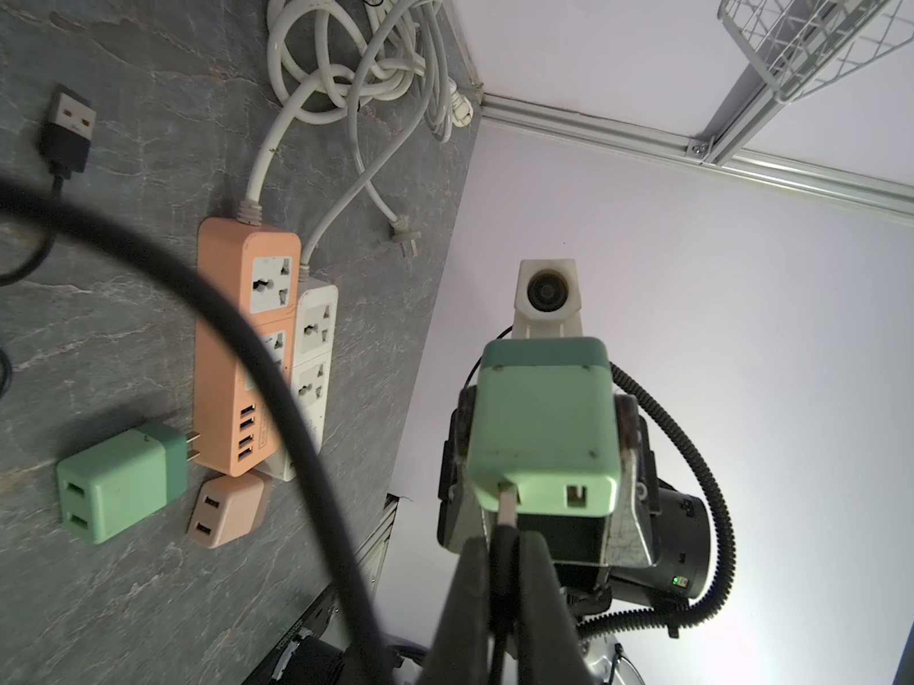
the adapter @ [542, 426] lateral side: Right
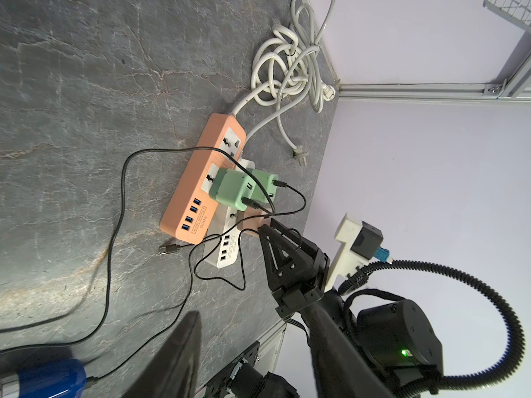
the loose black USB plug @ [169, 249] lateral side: Left
